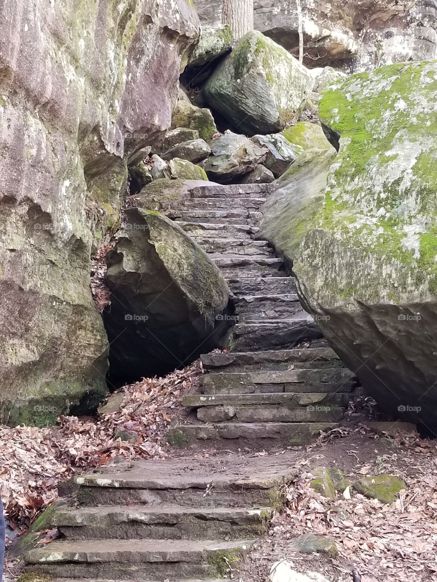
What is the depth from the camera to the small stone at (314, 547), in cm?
383.4
